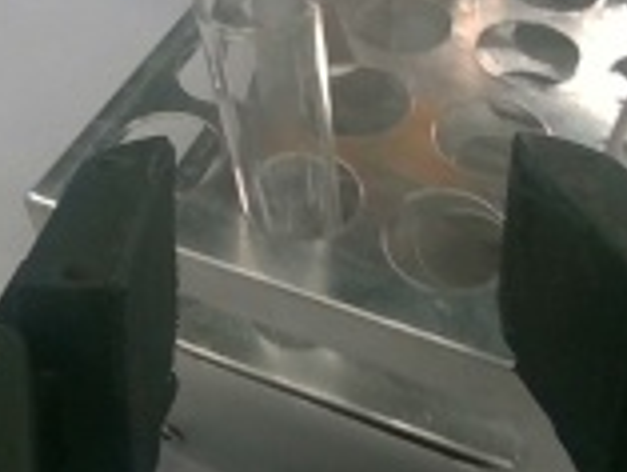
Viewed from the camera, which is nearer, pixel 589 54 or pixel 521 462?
pixel 521 462

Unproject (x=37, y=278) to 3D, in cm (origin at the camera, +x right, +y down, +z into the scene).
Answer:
(-2.4, 0.4, 7.5)

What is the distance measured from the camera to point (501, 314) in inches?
4.74

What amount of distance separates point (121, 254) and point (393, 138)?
0.072 meters

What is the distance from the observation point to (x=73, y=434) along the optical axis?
78 millimetres

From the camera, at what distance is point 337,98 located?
14.8 centimetres

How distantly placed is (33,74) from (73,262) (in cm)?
20.4

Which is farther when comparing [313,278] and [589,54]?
[589,54]

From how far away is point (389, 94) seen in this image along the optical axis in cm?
14.9

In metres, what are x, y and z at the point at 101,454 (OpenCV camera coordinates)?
(-0.019, 0.020, 0.078)

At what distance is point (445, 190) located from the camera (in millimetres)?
135

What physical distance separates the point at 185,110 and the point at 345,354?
0.050 meters

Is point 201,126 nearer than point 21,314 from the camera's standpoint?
No

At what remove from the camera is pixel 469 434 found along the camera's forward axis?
13.6 cm

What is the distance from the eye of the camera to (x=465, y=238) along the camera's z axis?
129 mm

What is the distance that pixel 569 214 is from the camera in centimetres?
9.0
